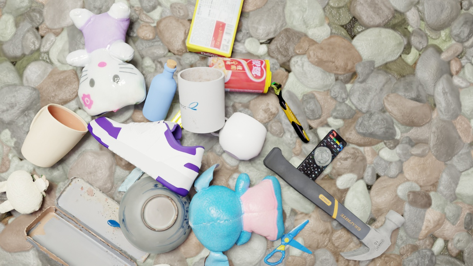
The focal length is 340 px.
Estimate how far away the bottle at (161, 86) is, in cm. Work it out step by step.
Opposite edges: (172, 59), (151, 121)
Actual size across the line of sight ≈ 12.4 cm
Size in the image = √((172 − 151)² + (121 − 59)²) = 65 px
Depth = focal length × actual size ÷ size in the image = 340 × 12.4 ÷ 65 = 64.9 cm
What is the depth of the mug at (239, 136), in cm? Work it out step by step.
Opposite edges: (227, 119), (258, 154)
Actual size across the line of sight ≈ 9.3 cm
Size in the image = √((258 − 227)² + (154 − 119)²) = 47 px
Depth = focal length × actual size ÷ size in the image = 340 × 9.3 ÷ 47 = 67.3 cm
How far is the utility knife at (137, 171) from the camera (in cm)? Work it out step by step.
Opposite edges: (180, 116), (122, 191)
Actual size across the line of sight ≈ 19.4 cm
Size in the image = √((180 − 122)² + (191 − 116)²) = 95 px
Depth = focal length × actual size ÷ size in the image = 340 × 19.4 ÷ 95 = 69.4 cm
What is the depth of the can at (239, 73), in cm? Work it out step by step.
Opposite edges: (208, 66), (270, 70)
Actual size across the line of sight ≈ 12.4 cm
Size in the image = √((270 − 208)² + (70 − 66)²) = 62 px
Depth = focal length × actual size ÷ size in the image = 340 × 12.4 ÷ 62 = 68.0 cm
